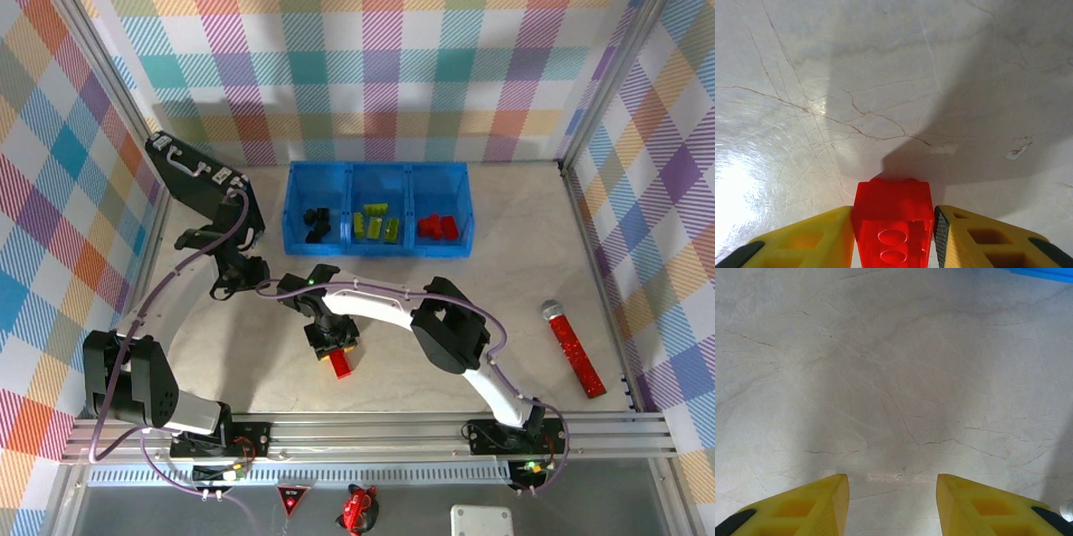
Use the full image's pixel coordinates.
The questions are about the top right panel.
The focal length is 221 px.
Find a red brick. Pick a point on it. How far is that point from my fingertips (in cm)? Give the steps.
Where the fingertips would meet: at (895, 217), depth ≈ 9.3 cm
Red brick: at (893, 204), depth ≈ 8.7 cm
Ahead = object depth − fingertip depth = 8.7 − 9.3 = -0.6 cm
Right of the fingertips ≈ -0.1 cm
Down from the fingertips ≈ -0.8 cm
Distance = √(ahead² + right² + down²) = √((-0.6)² + (-0.1)² + (-0.8)²) = 1.0 cm
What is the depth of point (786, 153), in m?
0.10
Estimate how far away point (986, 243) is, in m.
0.07
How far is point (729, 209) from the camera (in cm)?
12.0
